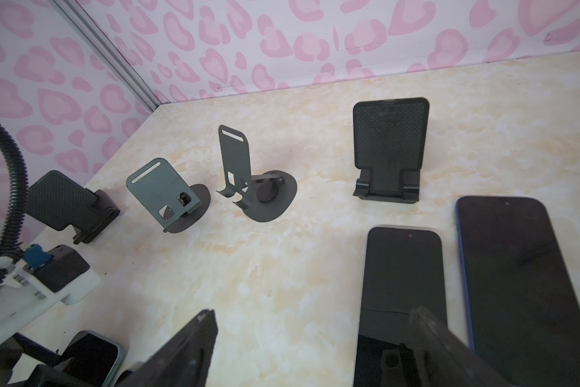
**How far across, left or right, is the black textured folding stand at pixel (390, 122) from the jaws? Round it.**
8 centimetres to the right.

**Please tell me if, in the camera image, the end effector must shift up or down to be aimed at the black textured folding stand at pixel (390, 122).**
Up.

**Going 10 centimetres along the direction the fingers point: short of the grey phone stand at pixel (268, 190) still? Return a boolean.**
True

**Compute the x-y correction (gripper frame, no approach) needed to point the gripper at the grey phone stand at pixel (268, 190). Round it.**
6 centimetres to the left and 5 centimetres down.

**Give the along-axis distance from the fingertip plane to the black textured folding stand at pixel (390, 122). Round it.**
15 centimetres.

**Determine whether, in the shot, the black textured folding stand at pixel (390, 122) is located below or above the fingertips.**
Above.

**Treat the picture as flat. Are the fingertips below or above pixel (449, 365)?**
Above.

